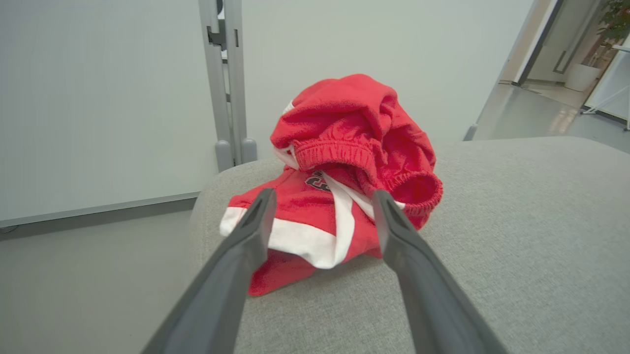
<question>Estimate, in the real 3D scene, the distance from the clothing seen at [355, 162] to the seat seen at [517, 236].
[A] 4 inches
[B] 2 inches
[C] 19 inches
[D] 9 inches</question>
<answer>D</answer>
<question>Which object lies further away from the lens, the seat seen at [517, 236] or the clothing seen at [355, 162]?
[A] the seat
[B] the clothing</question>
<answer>A</answer>
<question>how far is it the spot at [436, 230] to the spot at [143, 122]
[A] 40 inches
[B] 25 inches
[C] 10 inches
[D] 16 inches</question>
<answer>B</answer>
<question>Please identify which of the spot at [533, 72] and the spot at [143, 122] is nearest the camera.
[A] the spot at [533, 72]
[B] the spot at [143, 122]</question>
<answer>B</answer>
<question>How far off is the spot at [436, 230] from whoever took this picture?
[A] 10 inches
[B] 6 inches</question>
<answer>A</answer>
